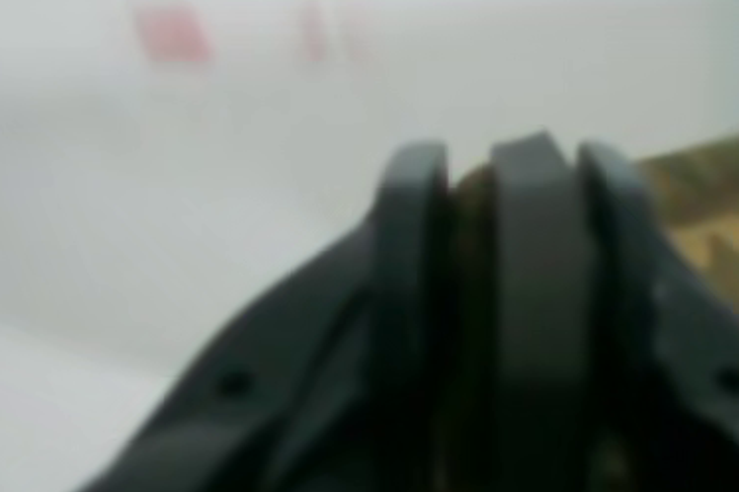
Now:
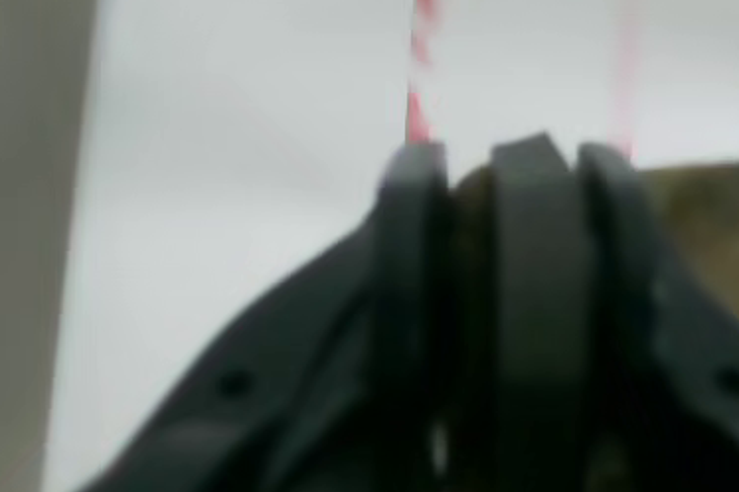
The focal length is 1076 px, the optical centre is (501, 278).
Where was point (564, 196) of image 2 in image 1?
on the gripper
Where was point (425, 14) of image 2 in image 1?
out of view
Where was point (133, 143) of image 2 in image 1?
out of view
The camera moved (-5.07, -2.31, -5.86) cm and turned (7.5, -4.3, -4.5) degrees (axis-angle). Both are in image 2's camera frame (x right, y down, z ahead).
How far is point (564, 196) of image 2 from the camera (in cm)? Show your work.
Match in image 1: it moves with the camera, so can't triangulate
Depth by eye ≈ 9.8 cm
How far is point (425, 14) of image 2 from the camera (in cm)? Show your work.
Match in image 1: out of view, so can't triangulate
Depth by eye ≈ 42.7 cm
